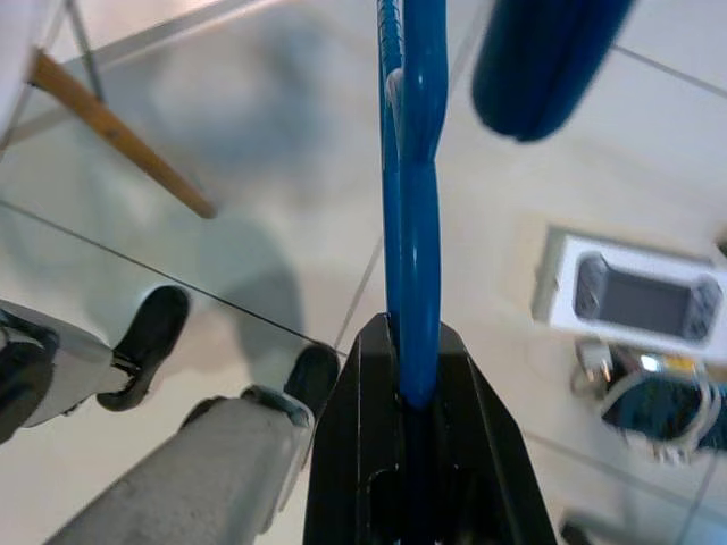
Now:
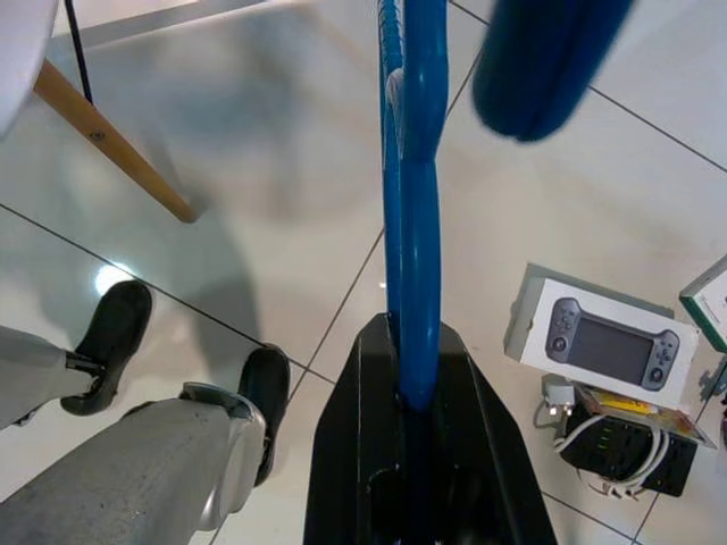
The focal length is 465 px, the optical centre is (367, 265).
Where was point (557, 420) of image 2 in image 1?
[595, 382]
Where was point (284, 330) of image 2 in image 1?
[311, 314]
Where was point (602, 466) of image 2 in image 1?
[649, 425]
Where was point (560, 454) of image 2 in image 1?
[602, 417]
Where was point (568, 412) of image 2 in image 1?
[606, 373]
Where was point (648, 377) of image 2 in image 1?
[688, 327]
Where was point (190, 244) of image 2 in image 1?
[213, 239]
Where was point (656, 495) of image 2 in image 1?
[714, 452]
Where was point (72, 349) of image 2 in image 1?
[113, 348]
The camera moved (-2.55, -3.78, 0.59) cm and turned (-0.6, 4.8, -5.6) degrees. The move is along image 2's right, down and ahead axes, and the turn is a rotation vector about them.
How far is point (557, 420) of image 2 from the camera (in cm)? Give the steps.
Same point in image 1: (595, 382)
Lens distortion: small
Without the rotation = (595, 382) rotated by (0.6, -4.8, 5.6) degrees = (536, 392)
Disparity in y = 392 − 420 = -28 px
Pixels from centre = 392 − 265 = 127 px
Depth = (focal length × move down − pixels from centre × move ahead) ÷ disparity = (465 × (-3.78) − 127 × 0.59) ÷ (-28) = (-1757.7 − 74.93) ÷ (-28) = -1832.63 ÷ (-28) = 65.5 cm
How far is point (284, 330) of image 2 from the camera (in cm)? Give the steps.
Same point in image 1: (311, 314)
Lens distortion: small
Without the rotation = (311, 314) rotated by (0.6, -4.8, 5.6) degrees = (267, 302)
Disparity in y = 302 − 330 = -28 px
Pixels from centre = 302 − 265 = 37 px
Depth = (focal length × move down − pixels from centre × move ahead) ÷ disparity = (465 × (-3.78) − 37 × 0.59) ÷ (-28) = (-1757.7 − 21.83) ÷ (-28) = -1779.53 ÷ (-28) = 63.6 cm
